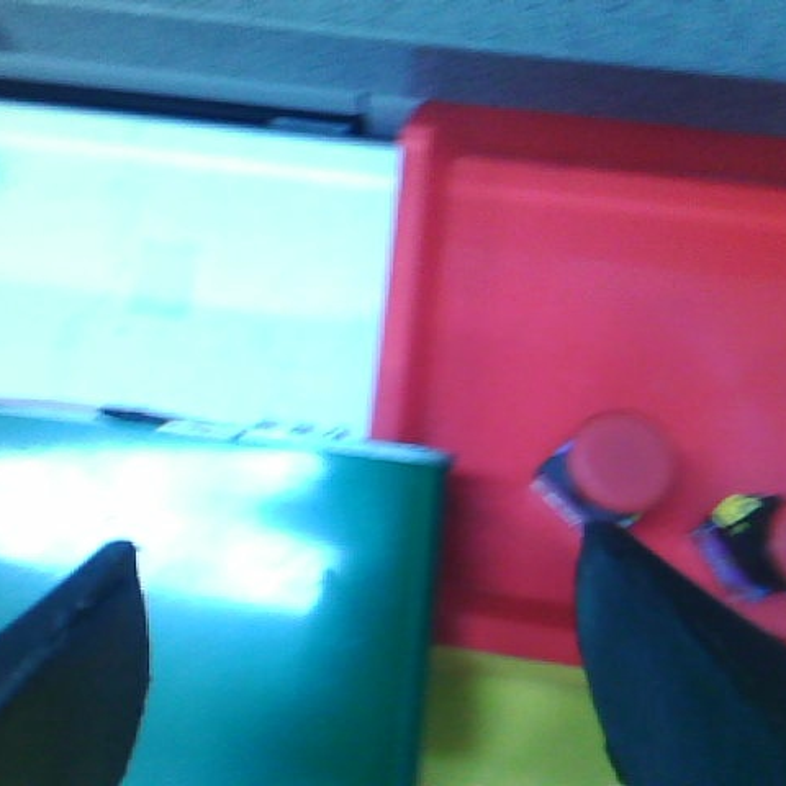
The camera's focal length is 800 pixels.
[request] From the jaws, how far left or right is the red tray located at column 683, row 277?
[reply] 152 mm right
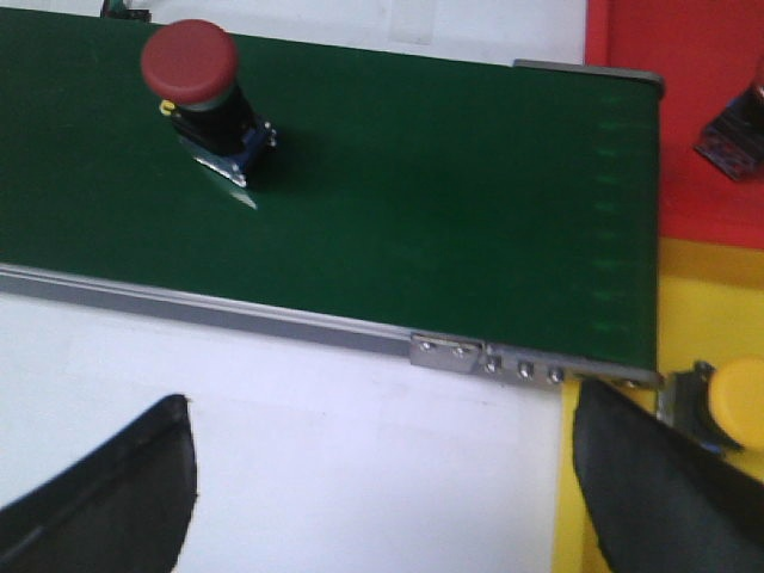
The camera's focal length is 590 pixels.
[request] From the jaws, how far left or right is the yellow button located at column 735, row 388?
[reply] 146 mm right
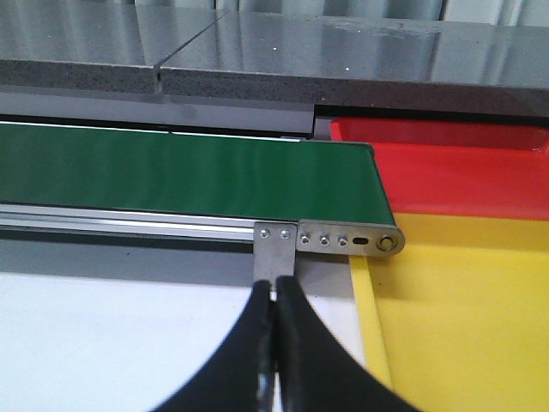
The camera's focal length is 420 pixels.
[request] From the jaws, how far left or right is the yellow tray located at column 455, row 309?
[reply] 141 mm right
